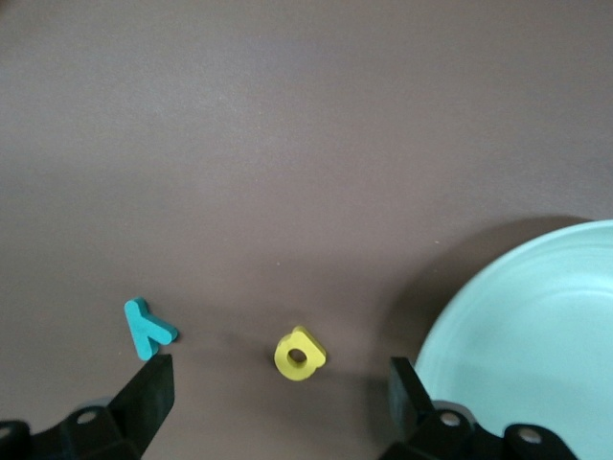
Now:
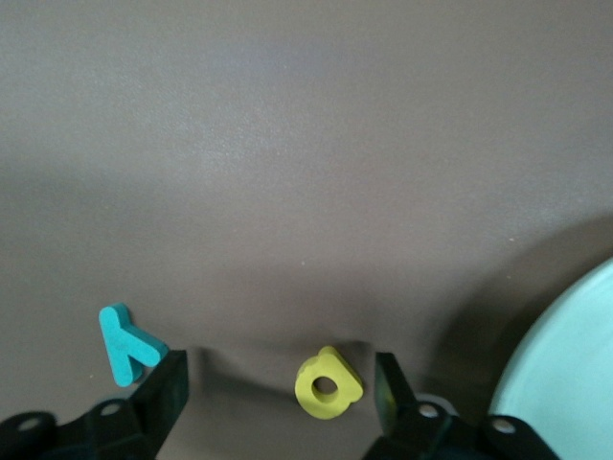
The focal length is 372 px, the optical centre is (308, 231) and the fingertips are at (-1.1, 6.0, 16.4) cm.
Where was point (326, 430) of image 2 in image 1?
[298, 389]
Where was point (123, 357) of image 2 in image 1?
[143, 338]
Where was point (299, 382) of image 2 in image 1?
[277, 353]
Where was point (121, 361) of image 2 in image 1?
[142, 341]
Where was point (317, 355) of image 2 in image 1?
[291, 332]
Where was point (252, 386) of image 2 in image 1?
[242, 356]
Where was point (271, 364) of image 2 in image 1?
[257, 340]
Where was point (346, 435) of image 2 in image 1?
[313, 393]
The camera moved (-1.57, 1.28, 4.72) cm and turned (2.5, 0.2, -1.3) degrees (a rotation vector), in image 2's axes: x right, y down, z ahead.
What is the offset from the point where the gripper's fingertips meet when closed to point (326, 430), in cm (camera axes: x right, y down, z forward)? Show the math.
In image 1: (298, 389)
Lens distortion: small
With the camera's turn undone = (298, 389) rotated by (-2.5, -0.2, 1.3) degrees = (293, 408)
Disparity in x = 293 - 326 = -33 px
Pixels from centre = 293 - 308 = -15 px
Depth = (focal length * move right - pixels from centre * move ahead) / disparity = (372 * (-1.57) - (-15) * 4.72) / (-33) = (-584.04 - (-70.8)) / (-33) = -513.24 / (-33) = 15.6 cm
Right of the camera = (x - centre x) * depth / focal length = (326 - 308) * 15.6 / 372 = 0.8 cm
Down from the camera = (y - centre y) * depth / focal length = (430 - 231) * 15.6 / 372 = 8.3 cm
From the fingertips = (right, down, depth) - fingertips = (0.8, 8.3, 15.6) - (-1.1, 6.0, 16.4) = (1.9, 2.3, -0.8) cm
Would closing now pinch that exact spot? no
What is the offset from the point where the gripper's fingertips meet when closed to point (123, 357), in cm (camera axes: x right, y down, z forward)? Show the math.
In image 1: (143, 338)
Lens distortion: small
With the camera's turn undone = (143, 338) rotated by (-2.5, -0.2, 1.3) degrees = (137, 352)
Disparity in x = 137 - 123 = 14 px
Pixels from centre = 137 - 308 = -171 px
Depth = (focal length * move right - pixels from centre * move ahead) / disparity = (372 * (-1.57) - (-171) * 4.72) / 14 = (-584.04 - (-807.12)) / 14 = 223.08 / 14 = 15.9 cm
Right of the camera = (x - centre x) * depth / focal length = (123 - 308) * 15.9 / 372 = -7.9 cm
Down from the camera = (y - centre y) * depth / focal length = (357 - 231) * 15.9 / 372 = 5.4 cm
From the fingertips = (right, down, depth) - fingertips = (-7.9, 5.4, 15.9) - (-1.1, 6.0, 16.4) = (-6.8, -0.6, -0.5) cm
Would closing now pinch that exact spot? no
